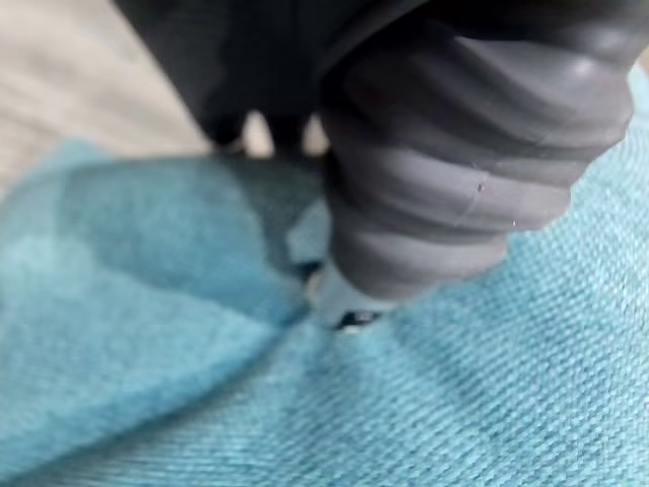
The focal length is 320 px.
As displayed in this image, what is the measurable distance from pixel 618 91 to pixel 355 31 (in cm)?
4.8

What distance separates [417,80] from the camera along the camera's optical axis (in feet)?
0.19

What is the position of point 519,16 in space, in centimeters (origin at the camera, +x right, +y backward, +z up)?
(3.0, -5.0, 3.9)

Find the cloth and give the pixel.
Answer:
(507, 405)

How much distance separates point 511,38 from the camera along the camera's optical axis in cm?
5.2

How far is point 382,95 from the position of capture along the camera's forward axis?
6.1cm

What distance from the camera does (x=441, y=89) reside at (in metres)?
0.06

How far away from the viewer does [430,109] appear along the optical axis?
0.06 m

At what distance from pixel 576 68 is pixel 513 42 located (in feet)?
0.04

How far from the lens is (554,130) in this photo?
56 mm

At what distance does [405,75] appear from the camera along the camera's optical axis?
5.9 cm

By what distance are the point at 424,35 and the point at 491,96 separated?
0.053ft

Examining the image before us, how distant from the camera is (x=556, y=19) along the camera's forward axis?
0.162ft

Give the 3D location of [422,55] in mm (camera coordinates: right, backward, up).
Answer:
(16, -57, 37)

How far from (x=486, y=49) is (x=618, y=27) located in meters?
0.02
